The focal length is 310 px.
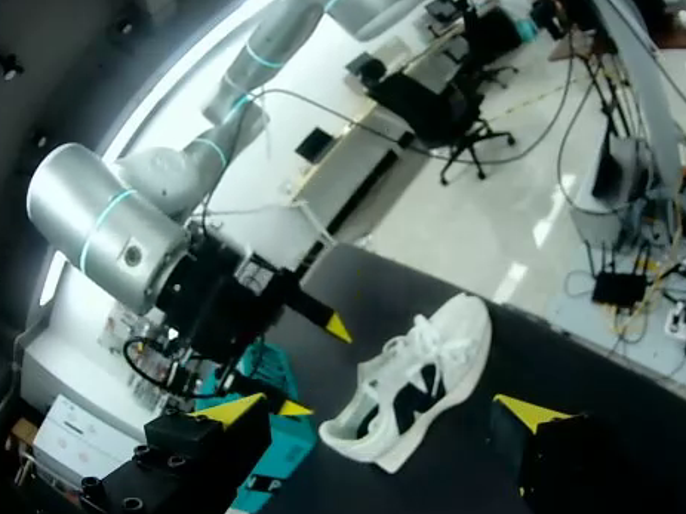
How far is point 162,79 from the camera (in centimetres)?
224.0

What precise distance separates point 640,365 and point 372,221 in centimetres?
254.6

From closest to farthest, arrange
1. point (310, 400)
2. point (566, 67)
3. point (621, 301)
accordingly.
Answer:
1. point (310, 400)
2. point (621, 301)
3. point (566, 67)

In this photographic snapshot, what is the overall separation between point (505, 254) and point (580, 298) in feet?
1.978

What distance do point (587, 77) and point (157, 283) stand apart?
2.910 metres

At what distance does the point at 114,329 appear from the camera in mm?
2844

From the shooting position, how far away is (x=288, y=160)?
3.132 metres

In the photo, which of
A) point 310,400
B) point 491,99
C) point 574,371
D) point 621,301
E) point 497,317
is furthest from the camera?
point 491,99

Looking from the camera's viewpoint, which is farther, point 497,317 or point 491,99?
point 491,99

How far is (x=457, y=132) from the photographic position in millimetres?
1936

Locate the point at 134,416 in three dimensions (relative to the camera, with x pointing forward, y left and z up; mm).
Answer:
(2732, 2548, -1781)

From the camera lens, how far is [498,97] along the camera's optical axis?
253.8cm

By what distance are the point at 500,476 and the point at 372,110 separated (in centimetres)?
290.6

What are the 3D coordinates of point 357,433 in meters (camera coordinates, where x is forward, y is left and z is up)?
(0.401, -0.016, -0.253)

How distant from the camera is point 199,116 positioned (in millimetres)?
2755

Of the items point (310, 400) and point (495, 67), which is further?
point (495, 67)

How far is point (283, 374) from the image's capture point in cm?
74.9

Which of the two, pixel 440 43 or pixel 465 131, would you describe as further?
pixel 440 43

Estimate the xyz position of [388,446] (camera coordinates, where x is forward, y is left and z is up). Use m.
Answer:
(0.345, -0.053, -0.242)

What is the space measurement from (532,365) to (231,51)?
144.08 inches

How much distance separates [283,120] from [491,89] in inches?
88.71

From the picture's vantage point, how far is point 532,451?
6.0 cm

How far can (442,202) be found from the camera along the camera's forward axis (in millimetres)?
2226
